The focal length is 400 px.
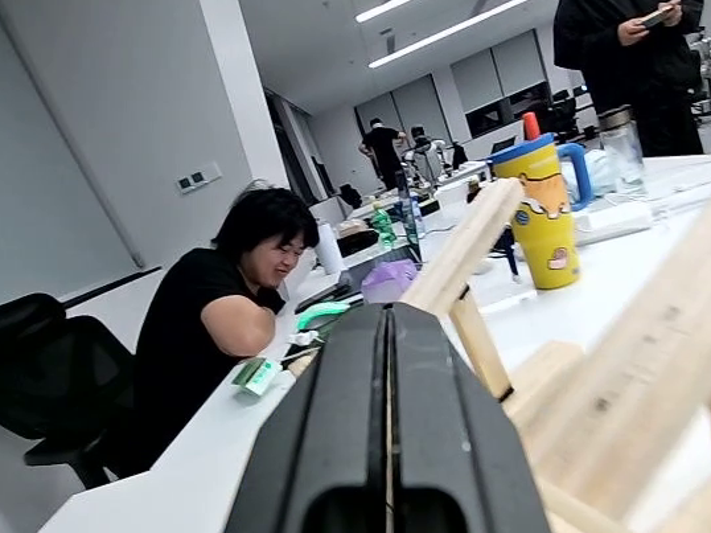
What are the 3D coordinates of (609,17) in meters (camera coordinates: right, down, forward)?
(0.871, -0.849, 1.363)

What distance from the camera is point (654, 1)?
1.336 m

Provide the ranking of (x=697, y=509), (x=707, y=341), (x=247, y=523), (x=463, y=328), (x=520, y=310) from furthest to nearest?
(x=520, y=310) → (x=463, y=328) → (x=697, y=509) → (x=707, y=341) → (x=247, y=523)

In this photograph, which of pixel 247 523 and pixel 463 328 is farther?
pixel 463 328

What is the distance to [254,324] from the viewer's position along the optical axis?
33.25 inches

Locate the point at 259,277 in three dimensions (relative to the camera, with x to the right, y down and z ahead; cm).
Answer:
(-23.1, 2.7, 98.9)

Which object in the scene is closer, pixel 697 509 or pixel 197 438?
pixel 697 509

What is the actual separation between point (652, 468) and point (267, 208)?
0.896m

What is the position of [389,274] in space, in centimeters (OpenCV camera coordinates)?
(6.6, 1.6, 77.4)

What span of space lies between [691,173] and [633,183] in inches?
4.85

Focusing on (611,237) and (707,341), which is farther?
(611,237)

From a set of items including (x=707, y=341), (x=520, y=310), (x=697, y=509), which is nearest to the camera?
(x=707, y=341)

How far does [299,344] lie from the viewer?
2.524ft

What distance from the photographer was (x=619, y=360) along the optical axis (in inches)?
6.26

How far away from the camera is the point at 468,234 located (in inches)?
11.54

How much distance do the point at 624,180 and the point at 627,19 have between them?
90.6 cm

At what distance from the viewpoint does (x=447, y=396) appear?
0.063m

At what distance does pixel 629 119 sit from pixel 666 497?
81.1 centimetres

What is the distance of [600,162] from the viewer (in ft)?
2.909

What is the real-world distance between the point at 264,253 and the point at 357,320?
0.904 metres

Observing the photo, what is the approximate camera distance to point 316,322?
84.6 cm

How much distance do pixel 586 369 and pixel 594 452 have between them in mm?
38

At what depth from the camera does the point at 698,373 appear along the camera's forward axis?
0.136 meters
